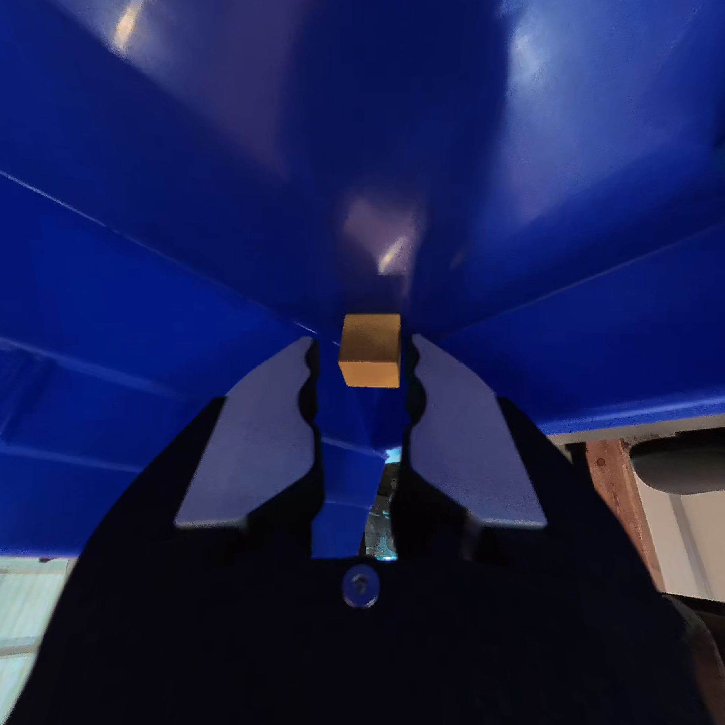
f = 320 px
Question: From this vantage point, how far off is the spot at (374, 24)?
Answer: Around 6.3 centimeters

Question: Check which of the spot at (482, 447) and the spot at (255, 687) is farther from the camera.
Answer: The spot at (482, 447)

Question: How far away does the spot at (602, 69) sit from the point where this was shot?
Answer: Around 6.5 centimeters

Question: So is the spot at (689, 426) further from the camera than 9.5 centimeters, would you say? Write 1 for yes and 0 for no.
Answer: 1

